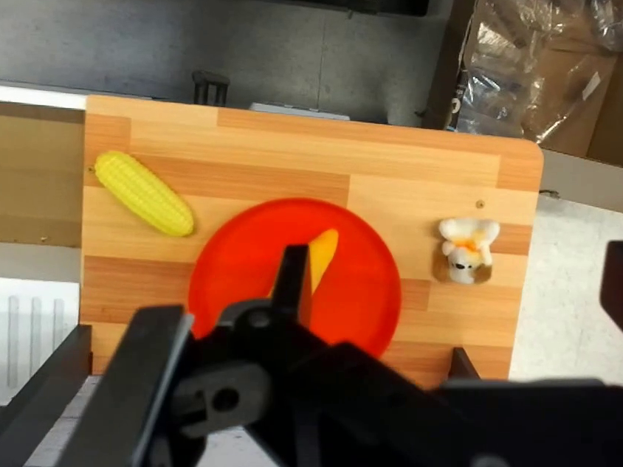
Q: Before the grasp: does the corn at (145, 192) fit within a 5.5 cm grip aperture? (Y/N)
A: Y
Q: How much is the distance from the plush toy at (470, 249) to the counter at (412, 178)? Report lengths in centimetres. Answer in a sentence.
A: distance from the plush toy at (470, 249) to the counter at (412, 178) is roughly 8.0 cm
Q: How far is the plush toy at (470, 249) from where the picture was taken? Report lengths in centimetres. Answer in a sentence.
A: Relative to the camera, the plush toy at (470, 249) sits at a depth of 44.8 cm.
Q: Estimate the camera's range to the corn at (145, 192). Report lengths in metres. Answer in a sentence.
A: Along the camera's viewing axis, the corn at (145, 192) is 0.426 m out.
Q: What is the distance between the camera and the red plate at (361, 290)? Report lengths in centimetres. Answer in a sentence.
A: From where the picture was taken, the red plate at (361, 290) is about 47.9 cm away.
